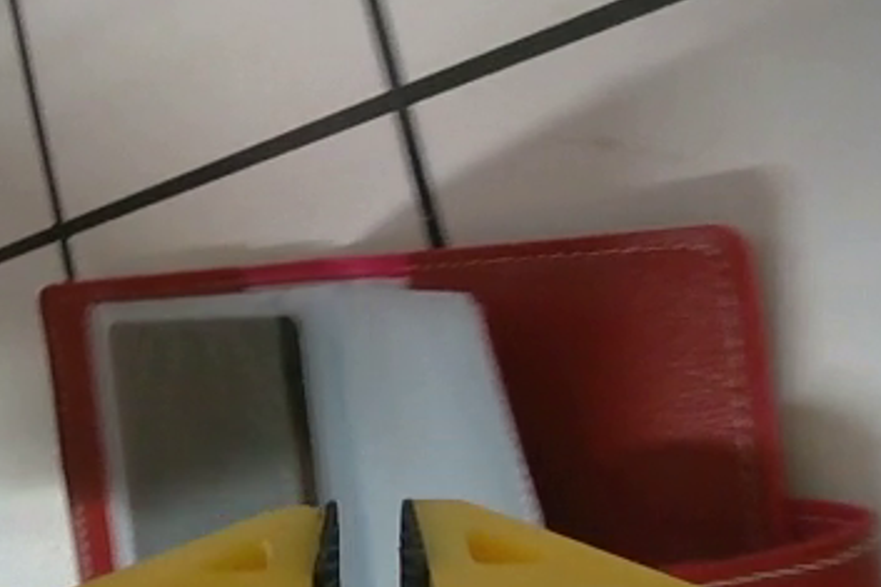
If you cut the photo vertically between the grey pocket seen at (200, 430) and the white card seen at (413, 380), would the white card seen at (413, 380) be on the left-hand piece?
no
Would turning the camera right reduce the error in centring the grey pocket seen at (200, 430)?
no
